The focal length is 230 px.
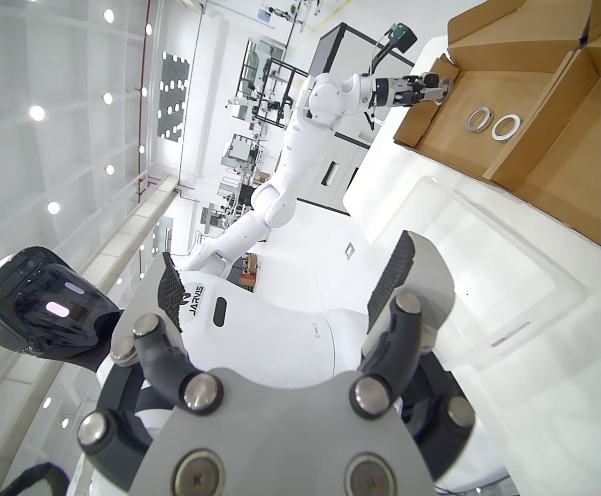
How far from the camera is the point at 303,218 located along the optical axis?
381.6cm

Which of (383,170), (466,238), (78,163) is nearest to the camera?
(466,238)

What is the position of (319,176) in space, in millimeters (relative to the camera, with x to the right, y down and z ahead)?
(138, -301, 1052)

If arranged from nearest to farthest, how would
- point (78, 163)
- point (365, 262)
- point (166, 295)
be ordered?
point (166, 295), point (365, 262), point (78, 163)

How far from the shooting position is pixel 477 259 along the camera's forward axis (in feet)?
1.280

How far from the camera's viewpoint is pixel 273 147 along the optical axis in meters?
4.228

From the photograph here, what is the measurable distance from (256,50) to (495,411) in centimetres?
578.4

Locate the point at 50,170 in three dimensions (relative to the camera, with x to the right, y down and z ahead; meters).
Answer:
(-3.645, -1.080, 3.282)

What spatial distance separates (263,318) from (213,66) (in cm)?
572.4

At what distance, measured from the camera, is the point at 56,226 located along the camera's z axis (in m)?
3.652

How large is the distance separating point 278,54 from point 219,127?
1939 mm

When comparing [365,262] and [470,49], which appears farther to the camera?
[365,262]

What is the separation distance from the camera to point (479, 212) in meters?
0.403

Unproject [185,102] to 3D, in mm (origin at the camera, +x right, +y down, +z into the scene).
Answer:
(-2295, -3084, 4928)

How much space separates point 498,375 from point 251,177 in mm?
3753

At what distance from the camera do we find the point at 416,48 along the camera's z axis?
1698mm

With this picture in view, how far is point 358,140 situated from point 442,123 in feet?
1.685

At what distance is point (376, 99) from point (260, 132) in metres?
4.144

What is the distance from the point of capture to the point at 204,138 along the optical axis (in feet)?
17.191

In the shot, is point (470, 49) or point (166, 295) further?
point (470, 49)

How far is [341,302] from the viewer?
2190 millimetres

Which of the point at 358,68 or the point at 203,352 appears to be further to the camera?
the point at 358,68

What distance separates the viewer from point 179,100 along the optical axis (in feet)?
16.137
